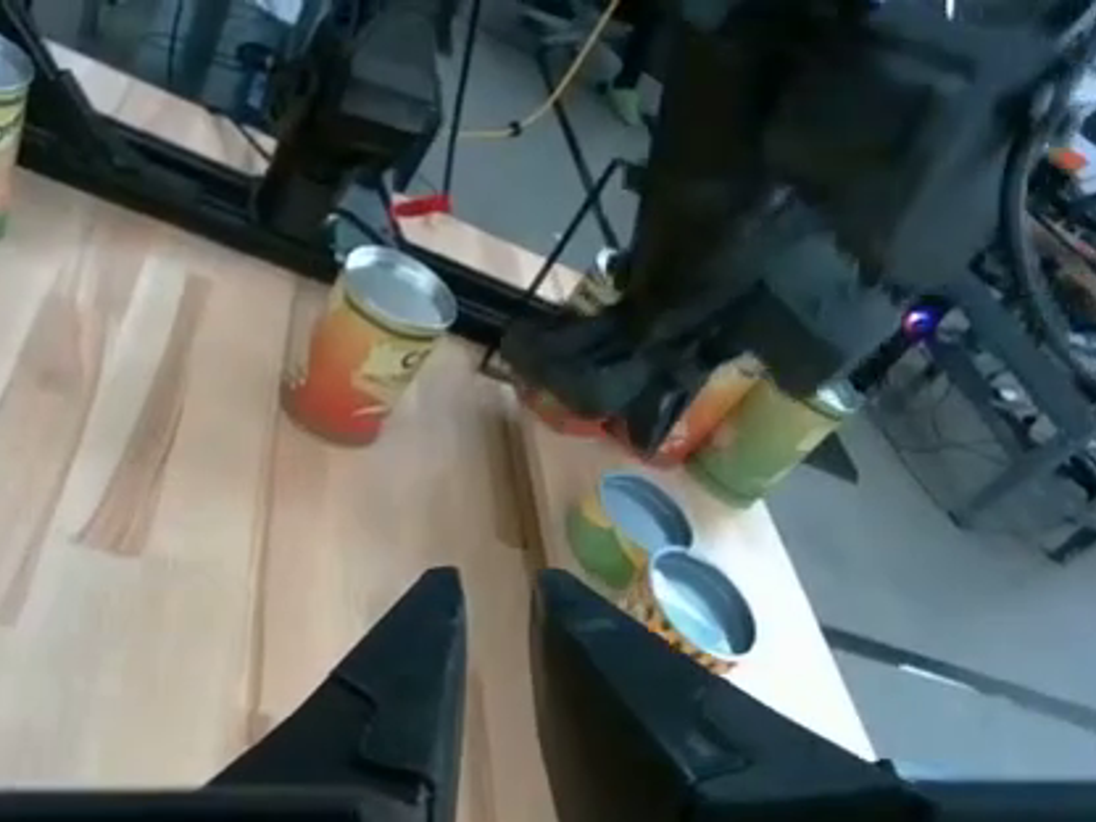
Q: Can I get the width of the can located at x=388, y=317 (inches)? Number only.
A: 2
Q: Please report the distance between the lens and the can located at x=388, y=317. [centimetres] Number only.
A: 45
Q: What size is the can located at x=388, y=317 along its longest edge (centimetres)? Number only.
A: 11
